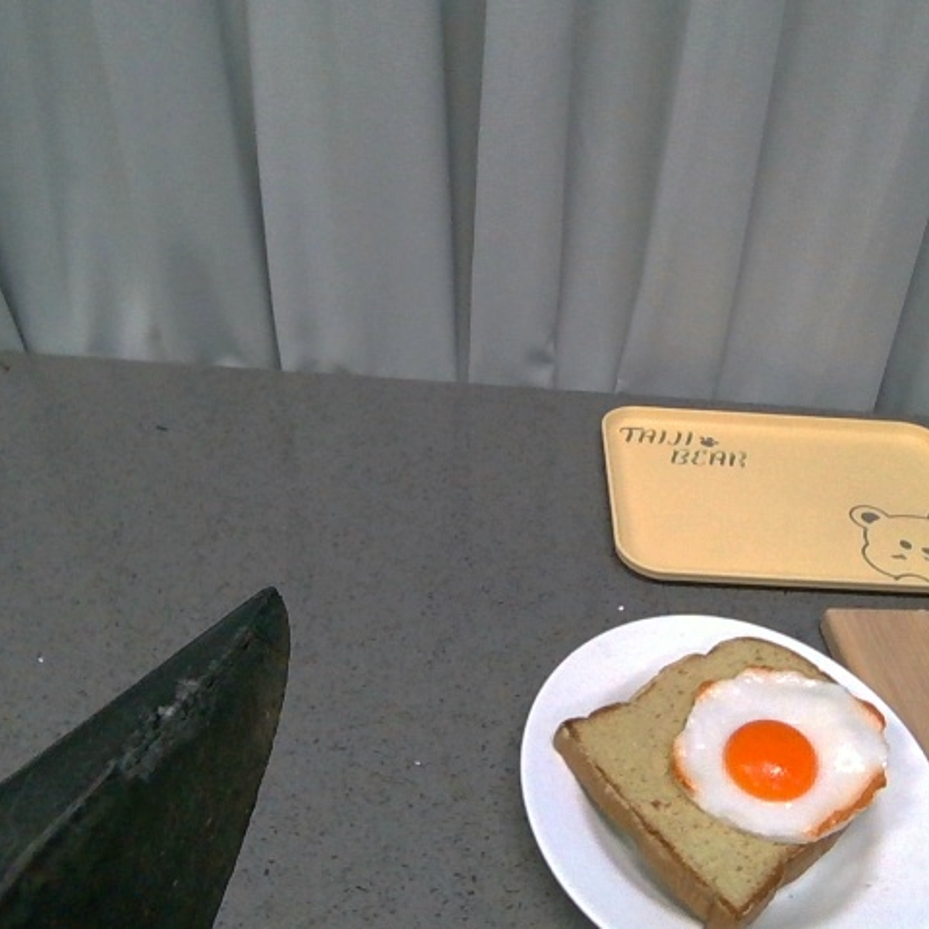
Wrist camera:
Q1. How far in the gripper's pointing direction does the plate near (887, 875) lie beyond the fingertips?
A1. approximately 12.5 centimetres

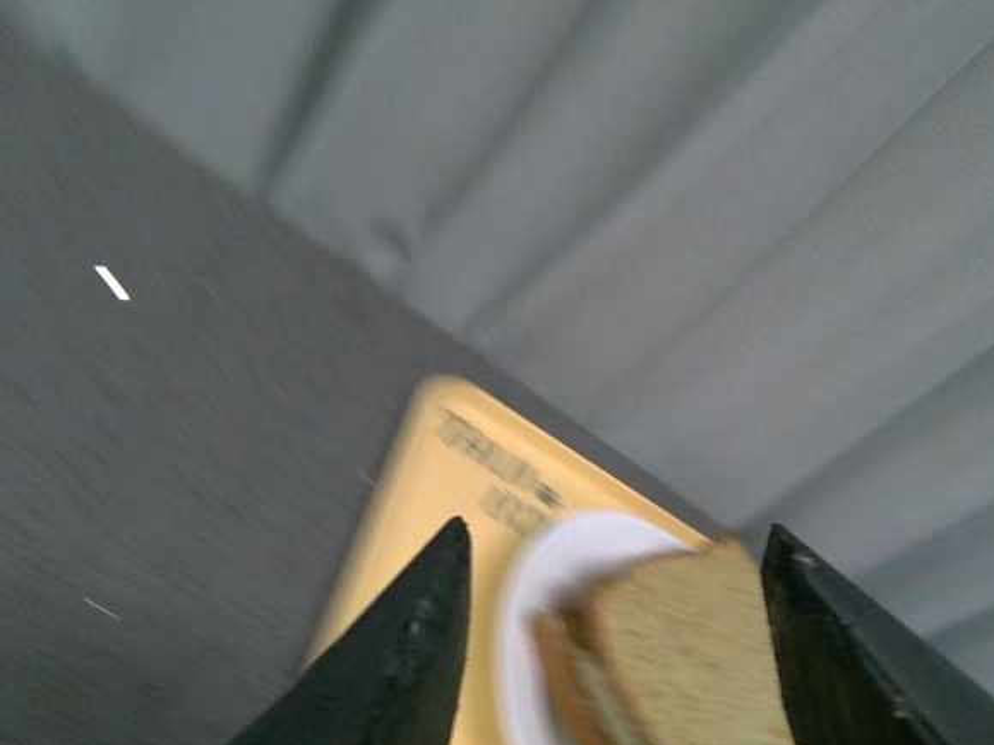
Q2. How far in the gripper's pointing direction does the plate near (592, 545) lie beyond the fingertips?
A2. approximately 20.1 centimetres

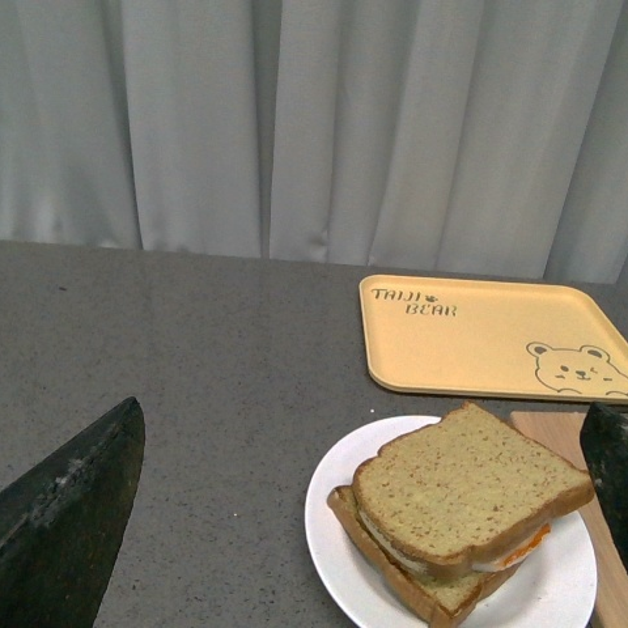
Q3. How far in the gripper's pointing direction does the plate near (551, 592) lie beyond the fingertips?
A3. approximately 12.6 centimetres

